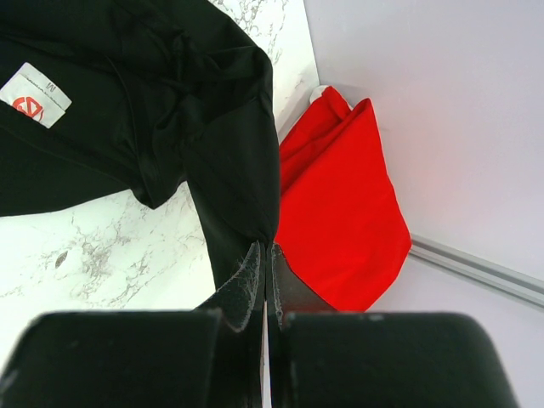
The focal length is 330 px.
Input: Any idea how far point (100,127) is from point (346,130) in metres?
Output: 0.245 metres
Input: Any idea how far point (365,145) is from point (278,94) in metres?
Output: 0.117 metres
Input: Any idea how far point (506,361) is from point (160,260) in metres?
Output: 0.444 metres
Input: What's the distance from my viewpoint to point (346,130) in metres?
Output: 0.363 metres
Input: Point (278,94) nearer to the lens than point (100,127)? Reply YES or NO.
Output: NO
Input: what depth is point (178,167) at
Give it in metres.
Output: 0.255 metres
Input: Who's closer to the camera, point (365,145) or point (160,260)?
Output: point (160,260)
